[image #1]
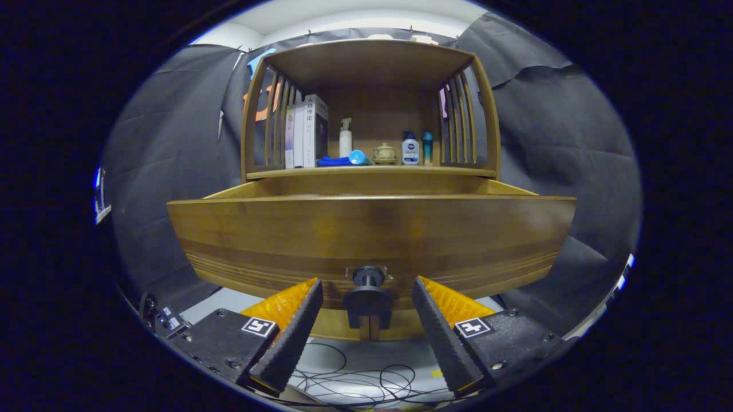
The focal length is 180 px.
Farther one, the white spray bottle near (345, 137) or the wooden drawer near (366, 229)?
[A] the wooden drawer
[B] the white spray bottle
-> B
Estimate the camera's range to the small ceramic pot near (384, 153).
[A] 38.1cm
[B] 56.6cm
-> B
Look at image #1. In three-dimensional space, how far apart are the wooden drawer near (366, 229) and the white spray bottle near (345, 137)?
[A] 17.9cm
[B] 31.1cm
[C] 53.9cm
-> C
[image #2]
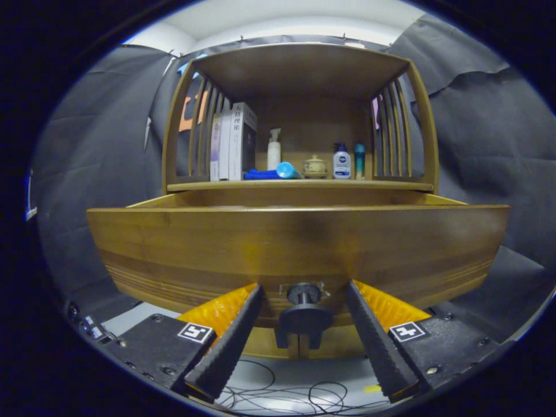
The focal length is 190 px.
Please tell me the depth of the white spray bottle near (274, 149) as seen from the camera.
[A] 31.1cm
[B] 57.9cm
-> B
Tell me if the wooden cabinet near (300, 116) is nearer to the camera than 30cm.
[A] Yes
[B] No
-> B
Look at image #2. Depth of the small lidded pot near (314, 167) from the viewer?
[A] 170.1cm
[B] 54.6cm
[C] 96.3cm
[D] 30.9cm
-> B
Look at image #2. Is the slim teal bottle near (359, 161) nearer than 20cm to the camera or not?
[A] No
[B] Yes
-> A
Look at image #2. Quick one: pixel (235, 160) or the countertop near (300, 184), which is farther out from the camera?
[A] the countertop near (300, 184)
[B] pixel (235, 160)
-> B
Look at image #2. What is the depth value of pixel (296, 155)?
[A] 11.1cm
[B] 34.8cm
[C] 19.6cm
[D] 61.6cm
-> D
